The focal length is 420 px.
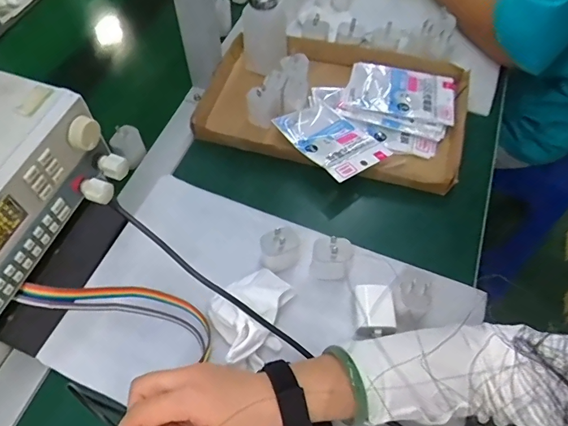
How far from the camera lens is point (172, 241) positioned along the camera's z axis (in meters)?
0.499

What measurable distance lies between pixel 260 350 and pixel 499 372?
0.715 feet

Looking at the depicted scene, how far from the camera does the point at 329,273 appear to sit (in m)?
0.494

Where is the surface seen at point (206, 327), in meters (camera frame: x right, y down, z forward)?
(-0.084, 0.123, 0.449)

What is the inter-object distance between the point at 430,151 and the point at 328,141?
140 mm

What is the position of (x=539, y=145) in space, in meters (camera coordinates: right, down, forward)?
(0.487, -0.129, 0.849)

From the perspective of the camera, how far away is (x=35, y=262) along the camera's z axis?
0.365 metres

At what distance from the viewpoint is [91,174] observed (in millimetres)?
402

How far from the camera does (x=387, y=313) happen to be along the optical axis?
1.459ft

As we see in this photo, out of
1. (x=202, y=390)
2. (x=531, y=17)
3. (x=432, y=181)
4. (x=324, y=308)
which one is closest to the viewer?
(x=202, y=390)

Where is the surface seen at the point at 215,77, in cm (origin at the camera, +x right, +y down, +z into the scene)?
(-10.3, -20.3, 62.5)

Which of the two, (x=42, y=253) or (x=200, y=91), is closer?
(x=42, y=253)

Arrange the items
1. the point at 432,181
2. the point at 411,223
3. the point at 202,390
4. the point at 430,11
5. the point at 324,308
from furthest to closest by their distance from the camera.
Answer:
the point at 430,11
the point at 411,223
the point at 432,181
the point at 324,308
the point at 202,390

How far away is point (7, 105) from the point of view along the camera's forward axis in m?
0.349

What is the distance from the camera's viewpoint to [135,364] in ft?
1.448

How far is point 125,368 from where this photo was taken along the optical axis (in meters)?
0.437

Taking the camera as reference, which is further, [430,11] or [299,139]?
[430,11]

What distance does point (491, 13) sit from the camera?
72.9 centimetres

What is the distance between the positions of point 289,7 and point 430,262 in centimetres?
47.4

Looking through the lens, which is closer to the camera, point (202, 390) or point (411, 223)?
point (202, 390)

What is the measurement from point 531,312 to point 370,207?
84.3cm

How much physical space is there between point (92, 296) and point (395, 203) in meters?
0.395
